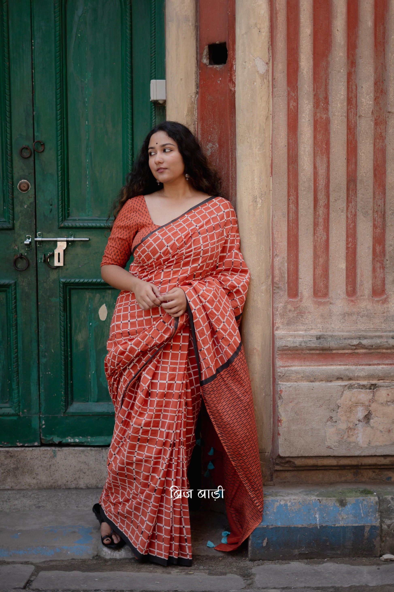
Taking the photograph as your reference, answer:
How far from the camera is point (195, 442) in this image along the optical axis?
2529 mm

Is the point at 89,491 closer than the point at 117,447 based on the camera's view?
No

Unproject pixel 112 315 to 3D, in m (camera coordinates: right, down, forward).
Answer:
(-0.49, 0.11, 2.99)

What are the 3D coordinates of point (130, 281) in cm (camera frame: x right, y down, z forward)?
(-29, -6, 226)

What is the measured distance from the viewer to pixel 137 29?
2.81 m

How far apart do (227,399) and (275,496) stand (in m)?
0.53

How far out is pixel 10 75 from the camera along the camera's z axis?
2.85m

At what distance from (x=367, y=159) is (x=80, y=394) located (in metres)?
1.97

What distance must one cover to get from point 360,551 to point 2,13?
3212 mm

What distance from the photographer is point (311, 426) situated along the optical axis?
2.37 meters

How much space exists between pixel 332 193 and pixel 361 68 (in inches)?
22.7

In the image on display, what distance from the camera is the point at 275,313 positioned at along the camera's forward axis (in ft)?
7.90

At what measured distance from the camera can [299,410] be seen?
236 centimetres

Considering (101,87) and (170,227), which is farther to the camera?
(101,87)

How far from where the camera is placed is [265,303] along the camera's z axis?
2414 mm

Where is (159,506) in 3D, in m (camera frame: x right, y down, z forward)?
(-0.16, 0.88, 2.16)

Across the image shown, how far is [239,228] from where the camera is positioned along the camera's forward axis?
242 cm

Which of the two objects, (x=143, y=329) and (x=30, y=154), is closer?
(x=143, y=329)

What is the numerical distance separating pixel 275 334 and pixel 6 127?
1.85m

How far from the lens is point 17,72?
285 cm

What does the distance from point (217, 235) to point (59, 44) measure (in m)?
1.48
